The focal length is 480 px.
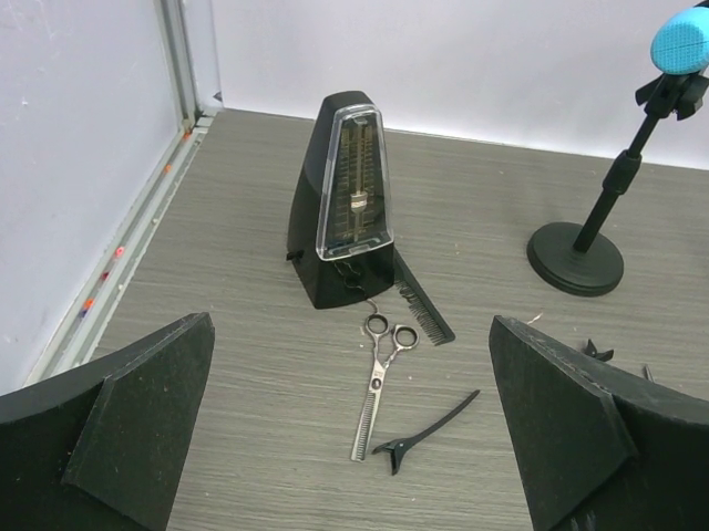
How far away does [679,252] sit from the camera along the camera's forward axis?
1.951 ft

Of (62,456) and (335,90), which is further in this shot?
(335,90)

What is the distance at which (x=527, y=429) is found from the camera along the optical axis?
4.59 inches

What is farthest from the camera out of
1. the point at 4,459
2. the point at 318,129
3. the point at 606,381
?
the point at 318,129

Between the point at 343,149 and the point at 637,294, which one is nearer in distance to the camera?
the point at 343,149

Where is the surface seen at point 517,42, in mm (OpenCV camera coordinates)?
(222, -303, 645)

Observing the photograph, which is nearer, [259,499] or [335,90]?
[259,499]

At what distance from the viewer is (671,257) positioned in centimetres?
58.7

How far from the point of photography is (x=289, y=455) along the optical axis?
389 millimetres

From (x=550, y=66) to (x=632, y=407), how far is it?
0.70 m

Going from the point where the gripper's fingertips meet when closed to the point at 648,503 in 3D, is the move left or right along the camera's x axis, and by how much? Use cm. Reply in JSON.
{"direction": "right", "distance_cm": 4.5}

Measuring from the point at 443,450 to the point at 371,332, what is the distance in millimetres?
129

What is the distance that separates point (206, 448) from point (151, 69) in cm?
49.7

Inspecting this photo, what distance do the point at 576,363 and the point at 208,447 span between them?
35.5cm

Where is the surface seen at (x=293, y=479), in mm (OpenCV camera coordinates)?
(-48, 169, 376)

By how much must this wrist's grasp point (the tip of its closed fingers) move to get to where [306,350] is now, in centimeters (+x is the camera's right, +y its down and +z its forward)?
(-4.4, 6.2, 30.6)

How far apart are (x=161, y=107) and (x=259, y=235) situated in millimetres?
276

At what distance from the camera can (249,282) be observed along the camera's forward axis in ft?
1.66

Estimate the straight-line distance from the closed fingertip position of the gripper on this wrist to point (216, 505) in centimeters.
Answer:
28.4

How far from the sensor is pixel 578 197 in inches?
25.80

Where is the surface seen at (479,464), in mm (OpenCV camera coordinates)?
(104, 166, 396)

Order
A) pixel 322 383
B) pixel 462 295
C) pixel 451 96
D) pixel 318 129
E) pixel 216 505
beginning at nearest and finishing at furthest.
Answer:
pixel 216 505 < pixel 318 129 < pixel 322 383 < pixel 462 295 < pixel 451 96

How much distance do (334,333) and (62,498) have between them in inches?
15.69

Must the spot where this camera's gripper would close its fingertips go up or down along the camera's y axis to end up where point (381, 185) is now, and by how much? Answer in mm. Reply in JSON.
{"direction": "up", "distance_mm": 90}

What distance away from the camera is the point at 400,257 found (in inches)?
21.51

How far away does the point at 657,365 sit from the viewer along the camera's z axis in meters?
0.48

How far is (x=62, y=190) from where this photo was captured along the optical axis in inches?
18.86
